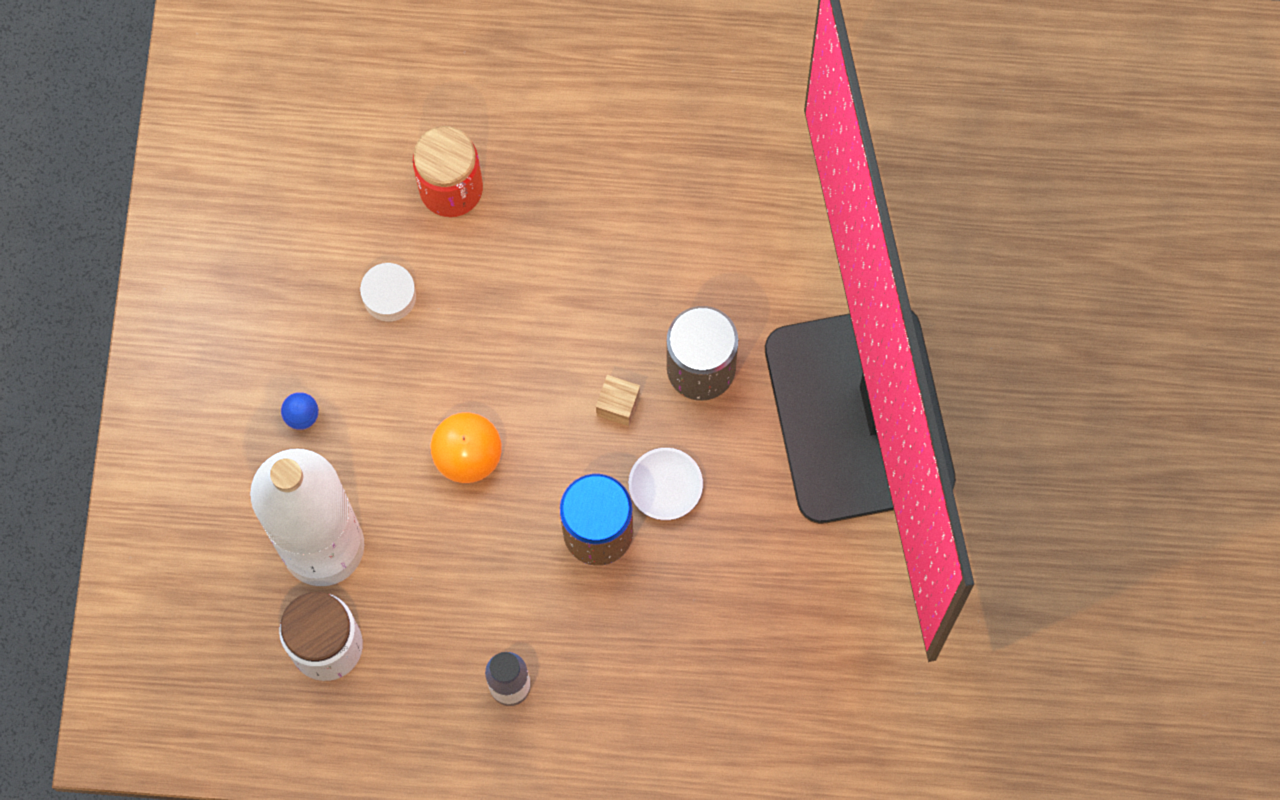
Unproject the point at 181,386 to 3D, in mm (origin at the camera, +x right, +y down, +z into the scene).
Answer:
(-490, -14, 3095)

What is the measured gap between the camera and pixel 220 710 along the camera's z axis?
3.00 metres

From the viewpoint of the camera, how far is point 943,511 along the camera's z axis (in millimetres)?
2558

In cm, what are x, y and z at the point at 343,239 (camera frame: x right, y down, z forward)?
(-32.1, -17.4, 313.8)

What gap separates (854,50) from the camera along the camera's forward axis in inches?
125.69

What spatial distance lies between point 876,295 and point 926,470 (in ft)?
0.66

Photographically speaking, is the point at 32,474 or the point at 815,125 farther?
the point at 32,474

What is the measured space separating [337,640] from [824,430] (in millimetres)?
564

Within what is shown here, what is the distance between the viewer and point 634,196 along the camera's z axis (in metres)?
3.15

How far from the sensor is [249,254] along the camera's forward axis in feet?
10.28

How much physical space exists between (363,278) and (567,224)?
22.9 centimetres

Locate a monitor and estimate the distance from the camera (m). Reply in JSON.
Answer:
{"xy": [893, 380], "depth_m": 2.723}

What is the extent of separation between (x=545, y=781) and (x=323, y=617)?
288mm

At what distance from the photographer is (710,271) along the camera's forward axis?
10.253ft

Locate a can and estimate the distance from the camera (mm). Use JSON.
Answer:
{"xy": [701, 353], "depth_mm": 2986}

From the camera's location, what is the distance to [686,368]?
2984 millimetres

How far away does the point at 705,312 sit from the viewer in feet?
9.83
